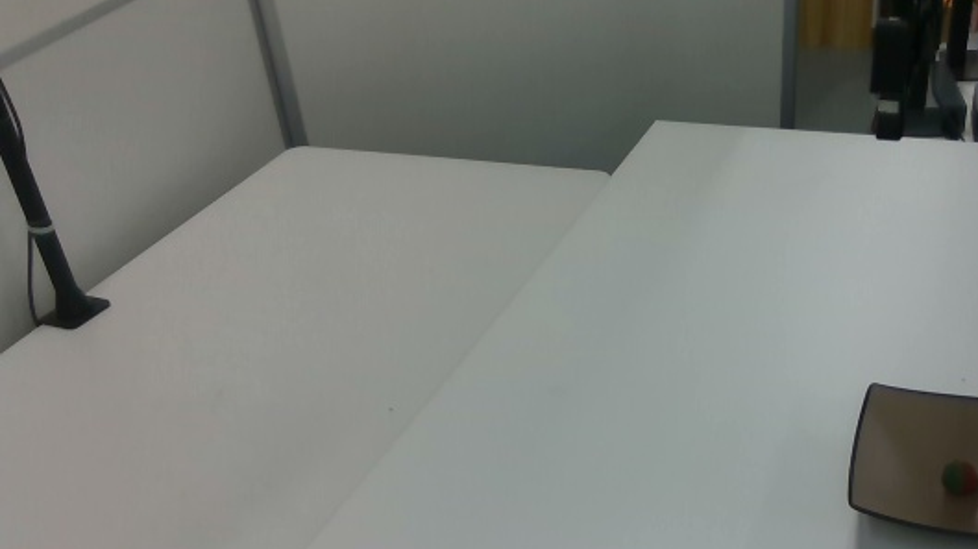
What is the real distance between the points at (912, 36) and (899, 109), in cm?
5.9
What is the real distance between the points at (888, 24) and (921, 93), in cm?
14.1
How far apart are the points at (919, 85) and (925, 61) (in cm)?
2.2
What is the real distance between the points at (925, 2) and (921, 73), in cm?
8.4
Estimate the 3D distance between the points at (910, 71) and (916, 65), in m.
0.006
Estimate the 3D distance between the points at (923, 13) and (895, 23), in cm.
6.3
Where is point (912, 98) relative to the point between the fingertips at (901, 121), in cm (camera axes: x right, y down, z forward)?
1.8, -2.8, 2.9
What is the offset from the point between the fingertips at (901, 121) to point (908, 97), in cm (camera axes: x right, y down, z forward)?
1.5, -3.0, 2.9
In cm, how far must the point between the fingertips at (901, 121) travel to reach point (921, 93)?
4.6
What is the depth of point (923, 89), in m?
1.027
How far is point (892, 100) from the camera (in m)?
0.945
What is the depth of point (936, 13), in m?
0.957
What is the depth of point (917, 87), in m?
1.029
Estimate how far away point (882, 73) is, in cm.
94.6
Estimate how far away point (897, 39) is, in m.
0.906
